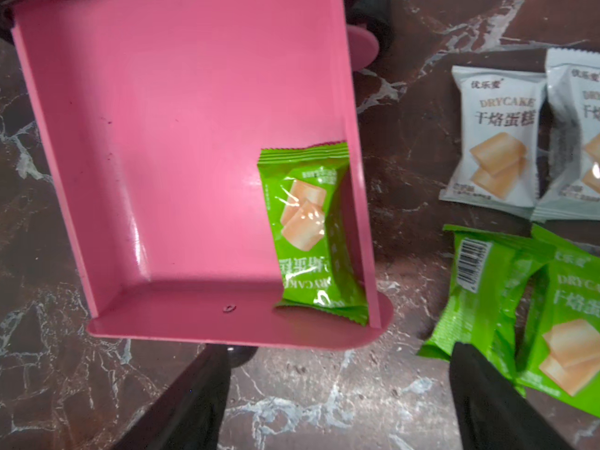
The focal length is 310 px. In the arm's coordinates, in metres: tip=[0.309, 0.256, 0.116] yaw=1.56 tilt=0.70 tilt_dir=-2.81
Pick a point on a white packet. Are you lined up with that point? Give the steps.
White packet: pixel (501, 97)
Where the gripper would land if lowered straight down: (368, 323)
Gap right in the picture: about 0.069 m
Gap up in the picture: about 0.107 m
Picture right, in the arm's axes = (cos(yaw), sin(yaw)) = (cos(1.56), sin(1.56)) = (0.011, 1.000)
Picture up, in the arm's axes = (-sin(yaw), cos(yaw)) = (-1.000, 0.011)
Move = gap right * picture right + gap up * picture up = 0.069 * (0.011, 1.000) + 0.107 * (-1.000, 0.011) = (-0.106, 0.070) m
Target = tip + move = (0.309, 0.256) + (-0.106, 0.070) = (0.203, 0.326) m
Length of the move = sqrt((-0.106)^2 + 0.070^2) = 0.127 m
Lined up (within 0.02 m)? 0.127 >= 0.02, so no
